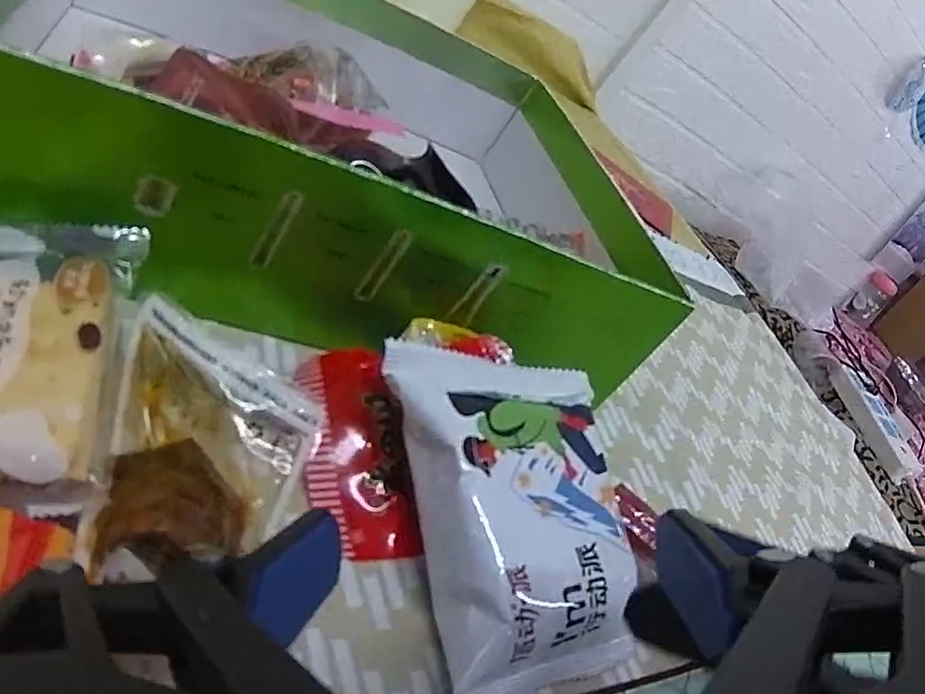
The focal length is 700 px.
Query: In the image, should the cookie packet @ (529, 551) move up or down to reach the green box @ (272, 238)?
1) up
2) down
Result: 1
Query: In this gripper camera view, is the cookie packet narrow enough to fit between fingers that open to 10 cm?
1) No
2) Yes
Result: 2
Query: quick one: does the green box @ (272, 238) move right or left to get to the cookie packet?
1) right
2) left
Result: 1
